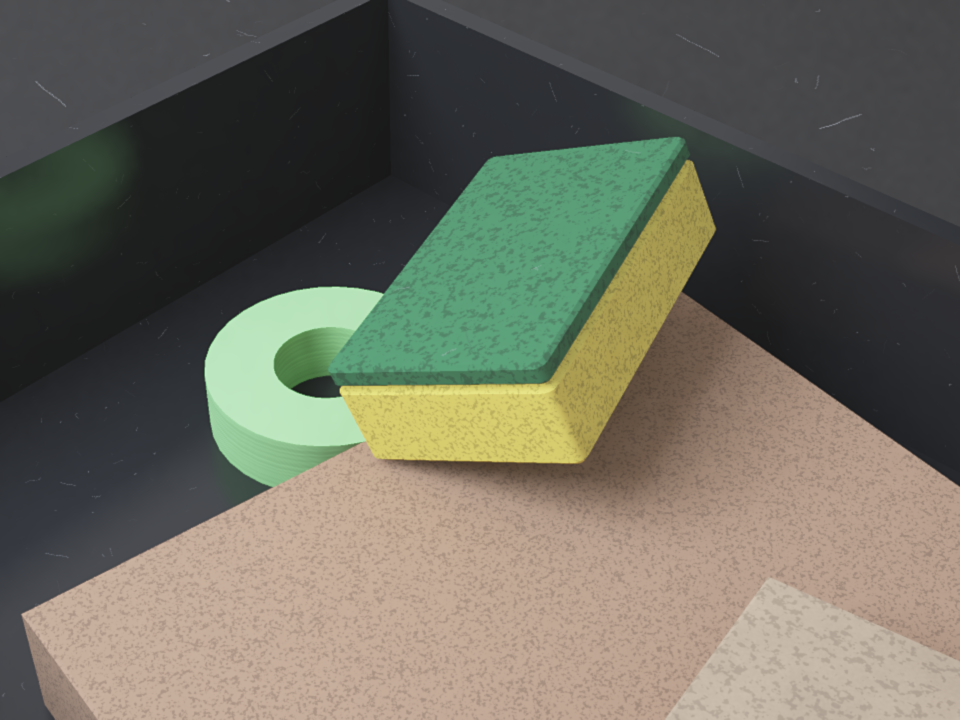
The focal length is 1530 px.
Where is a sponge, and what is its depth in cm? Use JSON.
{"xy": [528, 306], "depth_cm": 36.2}
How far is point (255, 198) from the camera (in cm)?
50.2
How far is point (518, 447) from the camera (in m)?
0.36
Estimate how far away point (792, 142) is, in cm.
58.2
